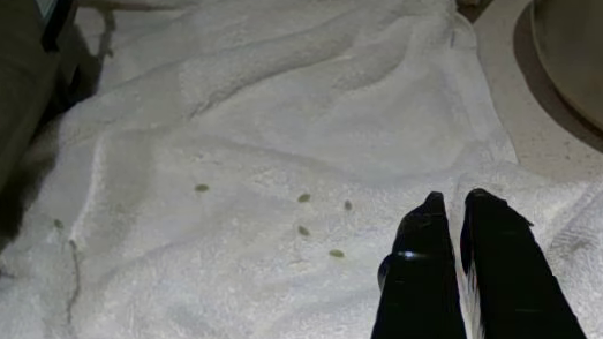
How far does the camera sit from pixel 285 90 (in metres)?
0.515

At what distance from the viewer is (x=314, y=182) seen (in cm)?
43.7

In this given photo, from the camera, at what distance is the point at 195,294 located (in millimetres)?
387

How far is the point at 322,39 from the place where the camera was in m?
0.542

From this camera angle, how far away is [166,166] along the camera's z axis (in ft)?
1.522

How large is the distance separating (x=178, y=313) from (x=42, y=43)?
18.3 cm

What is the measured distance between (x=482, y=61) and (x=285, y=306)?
259 millimetres

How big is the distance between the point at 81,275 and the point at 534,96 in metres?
0.309

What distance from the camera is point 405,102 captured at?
0.502 metres

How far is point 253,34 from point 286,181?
0.150 metres

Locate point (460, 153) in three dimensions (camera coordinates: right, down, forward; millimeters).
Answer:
(98, -9, 452)

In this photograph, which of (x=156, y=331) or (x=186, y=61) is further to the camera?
(x=186, y=61)

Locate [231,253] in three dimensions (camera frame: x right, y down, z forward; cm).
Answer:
(-3.6, 4.5, 40.6)

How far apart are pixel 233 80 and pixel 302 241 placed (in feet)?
0.513

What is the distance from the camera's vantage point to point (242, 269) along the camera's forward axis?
1.301 ft

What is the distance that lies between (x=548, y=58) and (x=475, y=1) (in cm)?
13.6

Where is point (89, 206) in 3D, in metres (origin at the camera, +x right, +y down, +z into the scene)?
(-0.117, 0.023, 0.445)

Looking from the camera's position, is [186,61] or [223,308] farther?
[186,61]

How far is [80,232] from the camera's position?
43.2cm

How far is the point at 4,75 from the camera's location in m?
0.422
